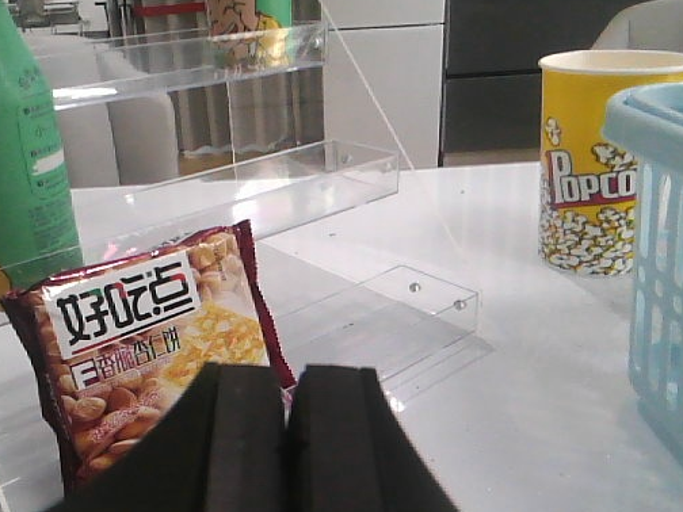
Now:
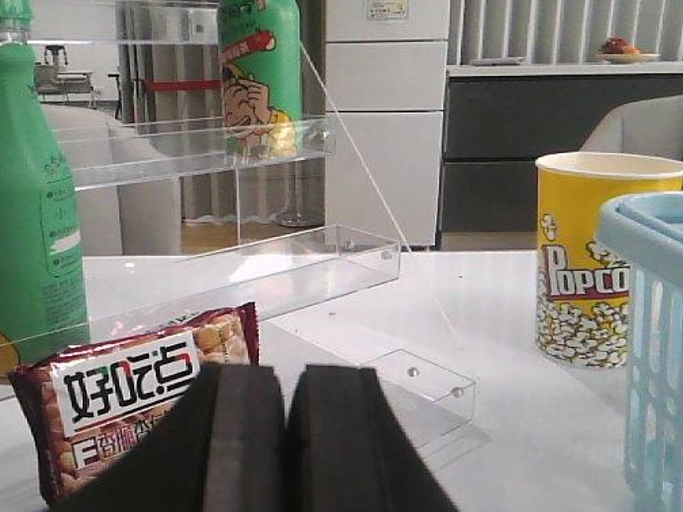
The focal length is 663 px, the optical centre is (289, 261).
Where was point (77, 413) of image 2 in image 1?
[74, 336]
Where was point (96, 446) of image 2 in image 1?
[95, 367]
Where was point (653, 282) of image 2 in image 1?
[662, 180]
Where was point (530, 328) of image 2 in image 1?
[534, 239]
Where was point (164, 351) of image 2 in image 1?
[159, 271]
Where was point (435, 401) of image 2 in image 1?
[437, 314]
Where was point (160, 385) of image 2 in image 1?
[156, 306]
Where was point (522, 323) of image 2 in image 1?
[526, 234]
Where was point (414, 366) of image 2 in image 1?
[416, 281]
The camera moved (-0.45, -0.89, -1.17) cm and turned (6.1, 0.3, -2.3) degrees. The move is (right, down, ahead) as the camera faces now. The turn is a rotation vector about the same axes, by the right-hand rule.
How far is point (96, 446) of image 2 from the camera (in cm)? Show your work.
In image 1: (95, 367)
Lens distortion: small
With the camera's turn undone = (95, 367) rotated by (-6.1, -0.3, 2.3) degrees = (81, 433)
Shift in x = 81 − 96 = -15 px
Pixels from centre = 81 − 289 = -208 px
Depth = (focal length × move right − pixels from centre × move ahead) / shift = (663 × (-0.45) − (-208) × (-1.17)) / (-15) = (-298.35 − 243.36) / (-15) = -541.71 / (-15) = 36.1 cm
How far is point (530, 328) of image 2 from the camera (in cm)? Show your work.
In image 1: (534, 239)
Lens distortion: small
With the camera's turn undone = (534, 239) rotated by (-6.1, -0.3, 2.3) degrees = (530, 319)
Shift in y = 319 − 328 = -9 px, too small to triangulate
Depth ≈ 65.5 cm
